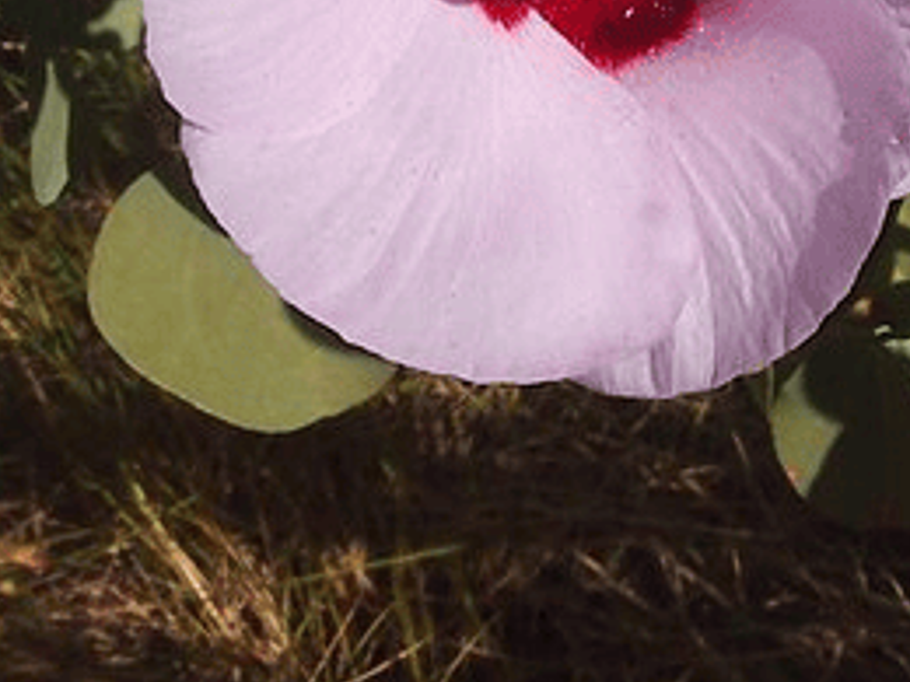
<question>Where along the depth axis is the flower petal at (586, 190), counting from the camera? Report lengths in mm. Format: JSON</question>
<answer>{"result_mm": 323}</answer>
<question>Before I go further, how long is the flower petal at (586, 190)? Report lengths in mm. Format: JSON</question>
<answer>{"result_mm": 55}</answer>
